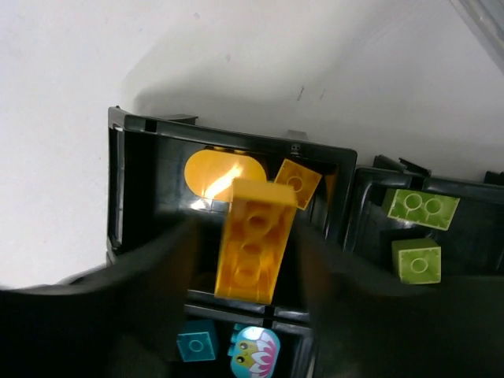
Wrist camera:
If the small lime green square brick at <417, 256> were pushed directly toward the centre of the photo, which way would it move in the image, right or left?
left

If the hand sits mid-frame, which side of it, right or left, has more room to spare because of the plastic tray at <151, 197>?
right

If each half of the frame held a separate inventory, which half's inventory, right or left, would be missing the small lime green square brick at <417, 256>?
left

